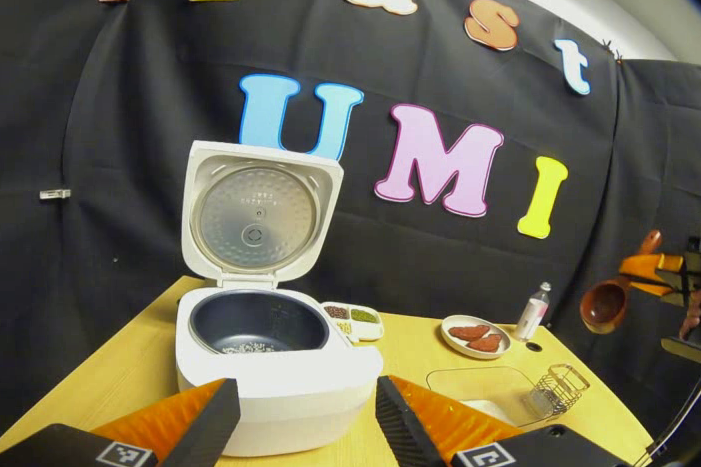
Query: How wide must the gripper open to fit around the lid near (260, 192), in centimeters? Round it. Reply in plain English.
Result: The real width of the lid near (260, 192) is roughly 23cm.
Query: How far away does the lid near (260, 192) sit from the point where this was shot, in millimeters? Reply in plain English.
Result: The lid near (260, 192) has a depth from the camera of 463mm.
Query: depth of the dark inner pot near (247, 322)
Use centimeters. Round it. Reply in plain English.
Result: The estimated depth of the dark inner pot near (247, 322) from the camera is 54cm.
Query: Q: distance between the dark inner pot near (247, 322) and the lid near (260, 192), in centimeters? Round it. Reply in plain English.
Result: A straight line from the dark inner pot near (247, 322) to the lid near (260, 192) would be 26cm long.
